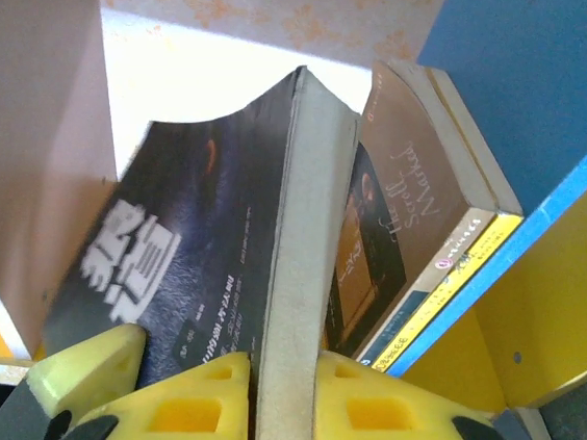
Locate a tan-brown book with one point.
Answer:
(394, 213)

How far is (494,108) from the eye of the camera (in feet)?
0.712

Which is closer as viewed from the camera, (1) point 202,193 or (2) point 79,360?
(2) point 79,360

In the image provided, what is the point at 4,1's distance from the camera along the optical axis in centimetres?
19.1

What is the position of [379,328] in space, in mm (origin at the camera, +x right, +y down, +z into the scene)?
(52, 66, 250)

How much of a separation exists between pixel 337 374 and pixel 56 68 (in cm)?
26.6

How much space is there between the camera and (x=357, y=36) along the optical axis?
0.530 meters

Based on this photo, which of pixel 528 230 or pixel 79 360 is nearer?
pixel 79 360

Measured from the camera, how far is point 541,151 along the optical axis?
17.8 cm

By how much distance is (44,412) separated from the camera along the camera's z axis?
0.387ft

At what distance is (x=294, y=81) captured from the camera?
90 millimetres

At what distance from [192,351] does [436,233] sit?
13.1 cm

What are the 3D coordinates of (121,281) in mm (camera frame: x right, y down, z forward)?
(-79, 28, 184)

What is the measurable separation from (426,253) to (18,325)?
25.4 cm

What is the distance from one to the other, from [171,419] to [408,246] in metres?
0.182

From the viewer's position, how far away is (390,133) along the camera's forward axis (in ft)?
0.877

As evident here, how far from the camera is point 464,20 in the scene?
0.867ft

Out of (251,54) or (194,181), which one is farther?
(251,54)
